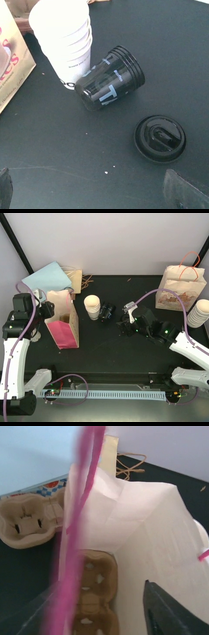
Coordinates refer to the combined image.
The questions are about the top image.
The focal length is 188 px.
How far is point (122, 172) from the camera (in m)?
0.321
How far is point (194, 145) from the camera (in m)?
0.326
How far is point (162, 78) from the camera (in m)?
0.388
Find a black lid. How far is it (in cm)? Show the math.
Location: (159, 139)
Opposite edges: (149, 158), (170, 118)
Size in the image = √((170 − 149)² + (158 − 118)²) = 45 px
Real size ≈ 7.8 cm
Depth = focal length × real size ÷ size in the image = 188 × 7.8 ÷ 45 = 32.6 cm
